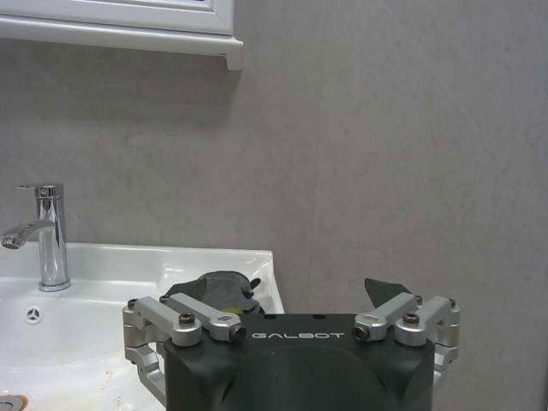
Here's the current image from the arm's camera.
(1) What distance separates the spot at pixel (339, 109) from the spot at pixel (187, 255)? Measure in cm.
Solution: ~43.4 centimeters
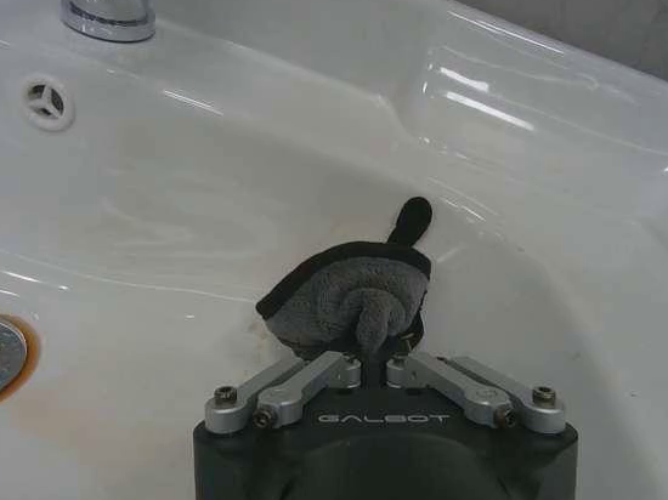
(2) What distance separates the dark grey towel at pixel (347, 295) from the spot at pixel (475, 100)? Measure in cm.
Solution: ~17.9 centimeters
